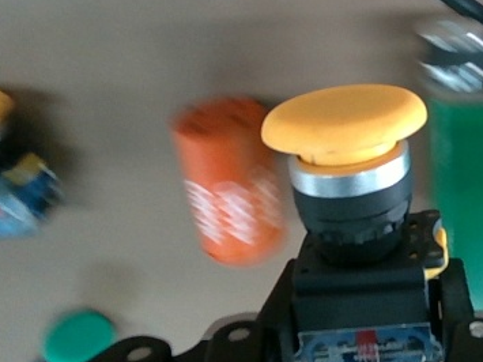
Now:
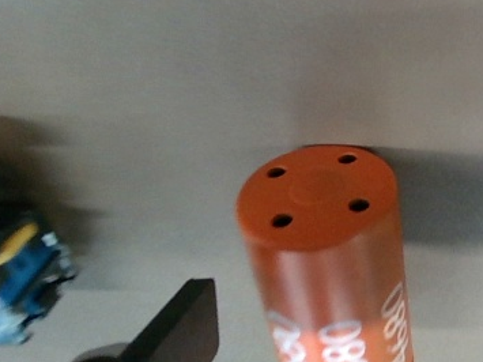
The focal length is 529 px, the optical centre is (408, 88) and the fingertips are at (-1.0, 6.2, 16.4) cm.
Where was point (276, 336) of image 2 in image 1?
[196, 202]
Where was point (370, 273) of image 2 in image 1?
[246, 157]
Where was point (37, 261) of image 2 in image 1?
[43, 185]
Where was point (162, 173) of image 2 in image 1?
[127, 120]
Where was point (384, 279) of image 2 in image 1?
[256, 163]
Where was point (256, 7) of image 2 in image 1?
[180, 17]
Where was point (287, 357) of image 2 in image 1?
[199, 210]
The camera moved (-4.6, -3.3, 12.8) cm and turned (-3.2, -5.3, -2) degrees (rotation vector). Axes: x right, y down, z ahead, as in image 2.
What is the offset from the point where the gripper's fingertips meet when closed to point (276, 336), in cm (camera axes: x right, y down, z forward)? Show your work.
In image 1: (196, 202)
Lens distortion: small
Without the rotation = (196, 202) rotated by (3.2, 5.3, 2) degrees = (250, 162)
Disparity in y = 162 - 336 = -174 px
Pixels from centre = 162 - 88 = 74 px
Depth = (focal length * move down - pixels from centre * move ahead) / disparity = (529 * (-3.3) - 74 * 12.8) / (-174) = (-1745.7 - 947.2) / (-174) = -2692.9 / (-174) = 15.5 cm
Right of the camera = (x - centre x) * depth / focal length = (276 - 408) * 15.5 / 529 = -3.9 cm
Down from the camera = (y - centre y) * depth / focal length = (336 - 88) * 15.5 / 529 = 7.3 cm
From the fingertips = (right, down, depth) - fingertips = (-3.9, 7.3, 15.5) - (-1.0, 6.2, 16.4) = (-2.9, 1.1, -0.9) cm
Would closing now pinch that exact spot? maybe
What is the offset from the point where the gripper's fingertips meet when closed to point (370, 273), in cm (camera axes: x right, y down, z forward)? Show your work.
In image 1: (246, 157)
Lens distortion: small
Without the rotation = (246, 157) rotated by (3.2, 5.3, 2) degrees = (297, 121)
Disparity in y = 121 - 273 = -152 px
Pixels from centre = 121 - 88 = 33 px
Depth = (focal length * move down - pixels from centre * move ahead) / disparity = (529 * (-3.3) - 33 * 12.8) / (-152) = (-1745.7 - 422.4) / (-152) = -2168.1 / (-152) = 14.3 cm
Right of the camera = (x - centre x) * depth / focal length = (370 - 408) * 14.3 / 529 = -1.0 cm
Down from the camera = (y - centre y) * depth / focal length = (273 - 88) * 14.3 / 529 = 5.0 cm
From the fingertips = (right, down, depth) - fingertips = (-1.0, 5.0, 14.3) - (-1.0, 6.2, 16.4) = (0.0, -1.2, -2.1) cm
Would closing now pinch that exact spot? maybe
